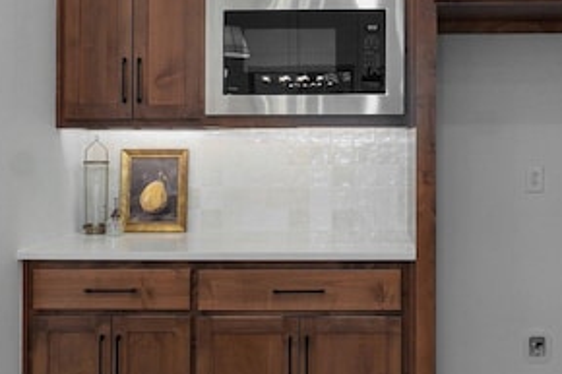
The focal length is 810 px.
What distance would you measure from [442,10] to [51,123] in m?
1.71

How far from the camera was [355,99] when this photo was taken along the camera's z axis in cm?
322

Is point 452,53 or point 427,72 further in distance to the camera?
point 452,53

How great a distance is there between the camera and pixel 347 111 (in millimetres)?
3236

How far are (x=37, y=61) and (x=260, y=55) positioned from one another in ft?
2.92

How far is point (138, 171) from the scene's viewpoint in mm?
3766

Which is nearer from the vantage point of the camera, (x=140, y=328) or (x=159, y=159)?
(x=140, y=328)

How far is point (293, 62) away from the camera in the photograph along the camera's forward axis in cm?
325

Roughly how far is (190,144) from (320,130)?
1.98 ft

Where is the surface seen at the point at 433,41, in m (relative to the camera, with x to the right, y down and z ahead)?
(0.57, -0.55, 2.98)

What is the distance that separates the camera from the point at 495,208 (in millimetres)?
3649

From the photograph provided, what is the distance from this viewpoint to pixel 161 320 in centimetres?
315

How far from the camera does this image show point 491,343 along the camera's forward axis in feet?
12.1

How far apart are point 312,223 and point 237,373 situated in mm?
845

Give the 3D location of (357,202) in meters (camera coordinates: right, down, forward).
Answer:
(0.35, 0.07, 3.67)

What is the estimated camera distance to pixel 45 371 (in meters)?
3.20

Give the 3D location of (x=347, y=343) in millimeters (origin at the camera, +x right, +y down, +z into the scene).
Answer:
(257, 591, 3071)

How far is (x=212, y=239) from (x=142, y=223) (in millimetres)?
406

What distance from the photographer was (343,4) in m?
3.19

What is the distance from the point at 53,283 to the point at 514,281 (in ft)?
6.54
